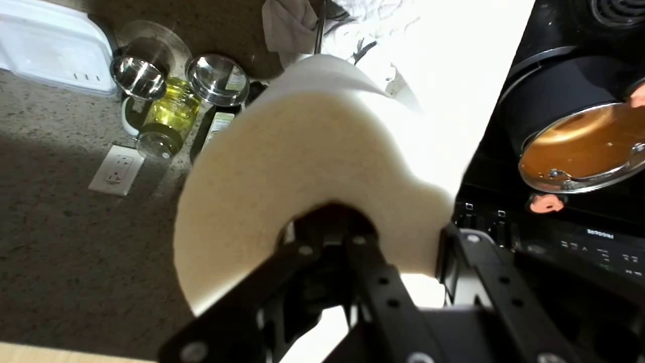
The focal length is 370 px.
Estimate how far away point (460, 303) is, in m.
0.123
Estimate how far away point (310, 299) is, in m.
0.120
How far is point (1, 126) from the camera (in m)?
0.723
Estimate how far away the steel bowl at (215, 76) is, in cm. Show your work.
True size ≈ 12.8 cm
Edges: (187, 80), (248, 80)
Size in the image = 248 - 187 = 61 px
Depth = focal length × true size / size in the image = 370 × 12.8 / 61 = 77.6 cm
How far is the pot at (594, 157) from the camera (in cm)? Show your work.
True size ≈ 24.9 cm
Edges: (561, 61), (595, 189)
Size in the image = √((595 - 561)² + (189 - 61)²) = 132 px
Depth = focal length × true size / size in the image = 370 × 24.9 / 132 = 69.8 cm
